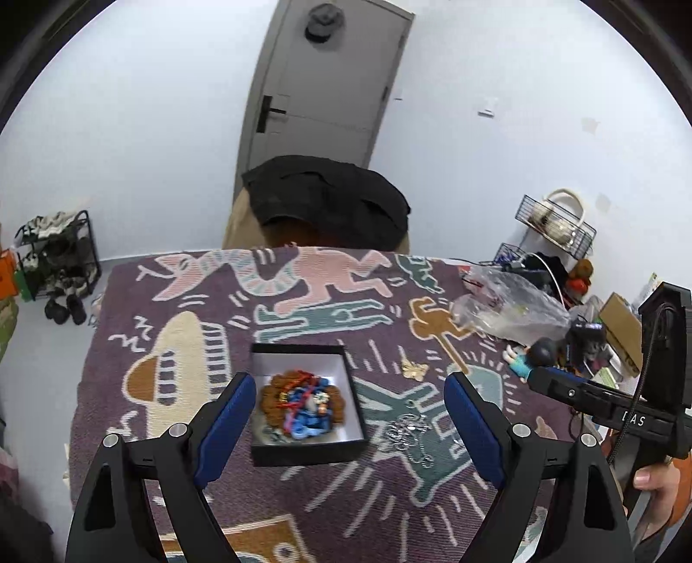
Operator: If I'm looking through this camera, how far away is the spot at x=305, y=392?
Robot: About 25.2 centimeters.
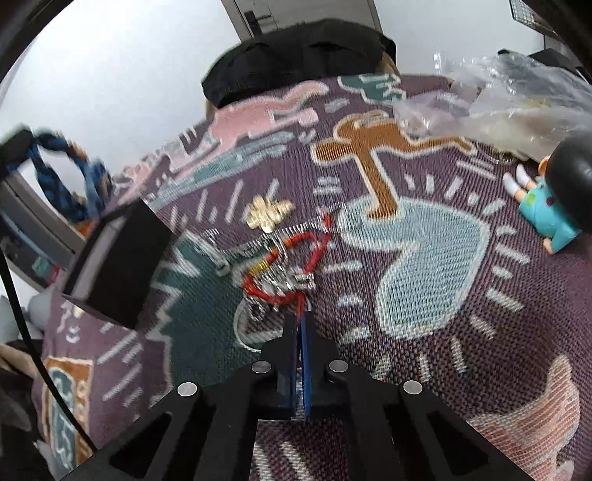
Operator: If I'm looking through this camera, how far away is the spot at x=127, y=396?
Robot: About 12.9 centimeters.
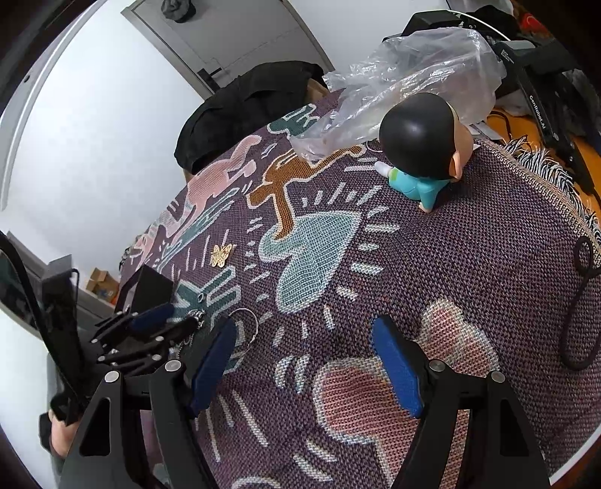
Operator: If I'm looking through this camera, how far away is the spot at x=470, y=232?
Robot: About 13.3 centimeters.
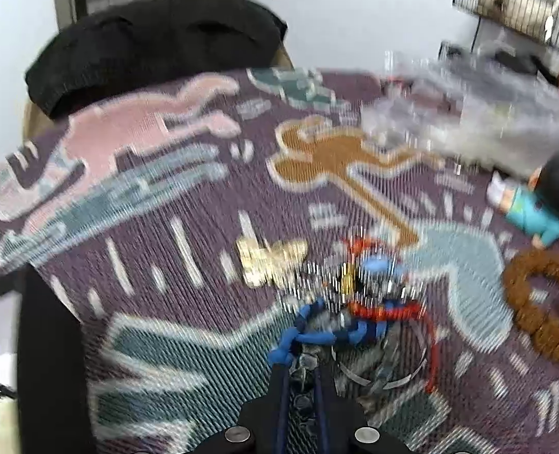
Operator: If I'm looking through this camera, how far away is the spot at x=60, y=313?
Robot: About 12.5 centimeters.
